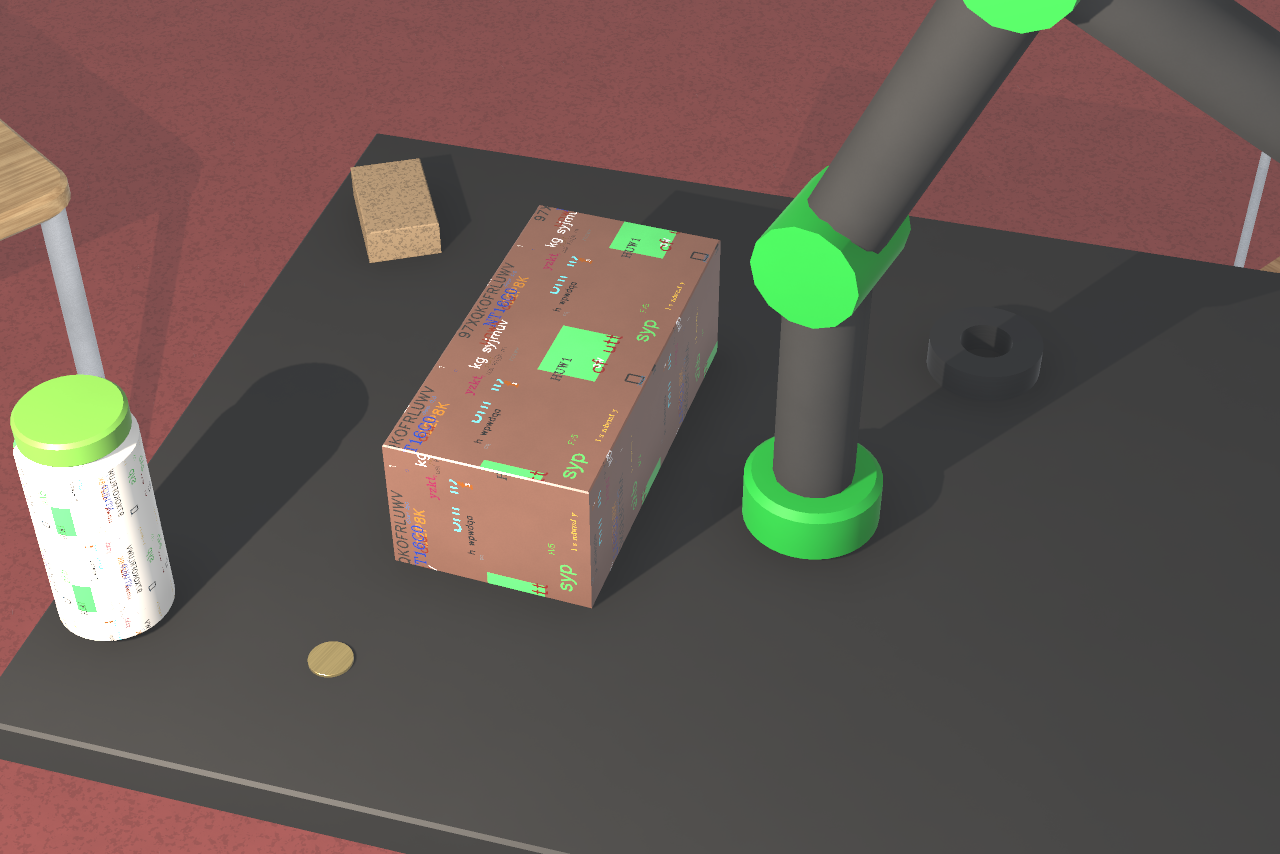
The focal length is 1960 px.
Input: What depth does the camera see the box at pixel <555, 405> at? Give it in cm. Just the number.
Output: 105.2
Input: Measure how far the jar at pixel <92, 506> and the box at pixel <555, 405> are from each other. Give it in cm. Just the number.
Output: 24.5
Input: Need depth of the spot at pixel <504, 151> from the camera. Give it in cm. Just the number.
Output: 289.7
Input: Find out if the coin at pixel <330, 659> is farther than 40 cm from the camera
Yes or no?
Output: Yes
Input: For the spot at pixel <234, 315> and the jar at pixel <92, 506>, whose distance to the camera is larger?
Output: spot at pixel <234, 315>
